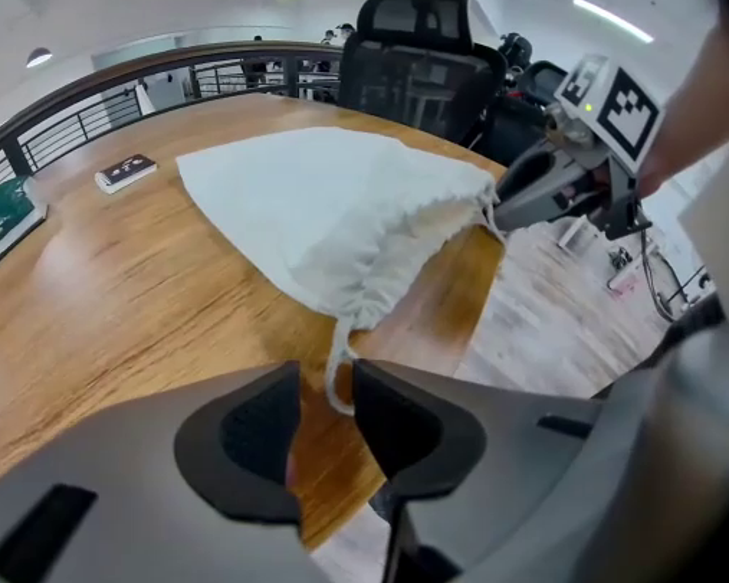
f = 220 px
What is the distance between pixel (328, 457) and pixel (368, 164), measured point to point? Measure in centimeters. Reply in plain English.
distance from pixel (328, 457) to pixel (368, 164) is roughly 24 cm
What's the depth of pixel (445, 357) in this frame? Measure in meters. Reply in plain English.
The z-distance from the camera to pixel (445, 357) is 0.13 m.
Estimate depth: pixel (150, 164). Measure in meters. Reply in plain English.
In this image, the depth of pixel (150, 164) is roughly 0.19 m.
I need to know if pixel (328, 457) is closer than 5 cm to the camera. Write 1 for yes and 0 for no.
0
